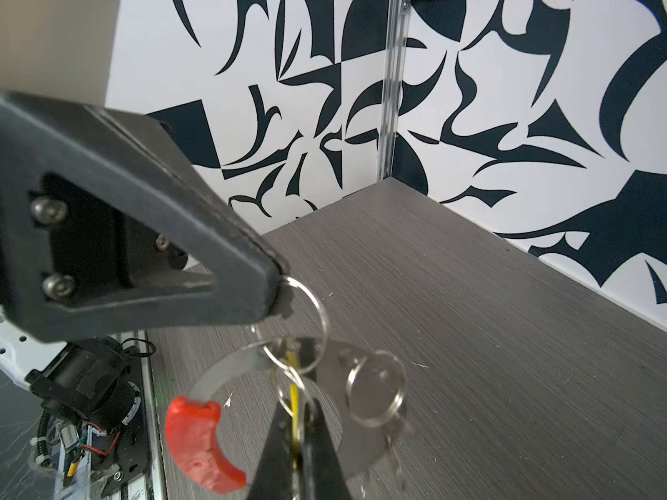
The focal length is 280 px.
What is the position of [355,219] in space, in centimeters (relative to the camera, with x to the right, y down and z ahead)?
(4.9, -7.0, 70.9)

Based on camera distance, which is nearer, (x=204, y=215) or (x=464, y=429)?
(x=204, y=215)

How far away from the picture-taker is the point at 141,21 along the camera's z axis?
414mm

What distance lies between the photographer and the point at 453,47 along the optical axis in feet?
2.016

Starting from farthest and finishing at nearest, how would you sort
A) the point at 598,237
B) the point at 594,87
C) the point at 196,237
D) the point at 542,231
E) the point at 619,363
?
the point at 542,231, the point at 598,237, the point at 594,87, the point at 619,363, the point at 196,237

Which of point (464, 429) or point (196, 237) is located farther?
point (464, 429)

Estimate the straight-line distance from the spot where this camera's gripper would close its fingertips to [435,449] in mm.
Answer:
353

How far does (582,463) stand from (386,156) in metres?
0.708

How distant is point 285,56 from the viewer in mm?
573

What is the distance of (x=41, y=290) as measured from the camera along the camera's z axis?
0.228ft

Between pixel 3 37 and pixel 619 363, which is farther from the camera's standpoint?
pixel 619 363

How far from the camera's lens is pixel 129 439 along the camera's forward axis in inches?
13.74

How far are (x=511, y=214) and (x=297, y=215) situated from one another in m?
0.506

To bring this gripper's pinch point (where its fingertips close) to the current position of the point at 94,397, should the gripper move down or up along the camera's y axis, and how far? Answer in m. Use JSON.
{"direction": "down", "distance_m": 0.111}

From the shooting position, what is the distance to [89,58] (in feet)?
0.285

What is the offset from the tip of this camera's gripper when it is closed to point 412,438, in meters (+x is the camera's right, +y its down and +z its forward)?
(0.113, 0.174, 0.278)

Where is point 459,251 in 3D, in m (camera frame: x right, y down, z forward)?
(0.254, 0.003, 0.618)

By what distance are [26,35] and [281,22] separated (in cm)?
58.8

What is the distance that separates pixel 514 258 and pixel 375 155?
17.66 inches

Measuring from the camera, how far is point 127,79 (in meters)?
0.436

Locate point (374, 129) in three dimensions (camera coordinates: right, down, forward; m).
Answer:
(0.107, -0.317, 0.810)

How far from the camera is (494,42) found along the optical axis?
554 millimetres

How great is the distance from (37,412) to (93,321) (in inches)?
21.17

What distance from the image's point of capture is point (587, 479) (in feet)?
1.145

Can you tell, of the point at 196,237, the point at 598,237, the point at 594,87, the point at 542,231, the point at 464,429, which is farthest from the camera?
the point at 542,231

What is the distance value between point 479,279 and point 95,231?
23.43 inches

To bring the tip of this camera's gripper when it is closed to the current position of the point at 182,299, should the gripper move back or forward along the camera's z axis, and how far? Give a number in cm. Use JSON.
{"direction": "back", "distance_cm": 2.3}
